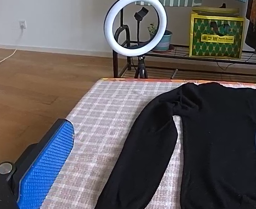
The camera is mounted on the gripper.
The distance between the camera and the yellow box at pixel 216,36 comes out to one hundred sixteen centimetres.
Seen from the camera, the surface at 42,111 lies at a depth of one hundred twenty-one centimetres.
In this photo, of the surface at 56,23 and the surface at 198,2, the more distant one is the surface at 56,23.
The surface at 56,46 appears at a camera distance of one hundred ninety-nine centimetres.
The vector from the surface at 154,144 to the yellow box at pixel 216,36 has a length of ninety centimetres.
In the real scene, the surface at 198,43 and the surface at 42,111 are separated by one hundred centimetres, point to point.
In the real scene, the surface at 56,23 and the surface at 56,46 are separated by twenty-three centimetres, point to point.
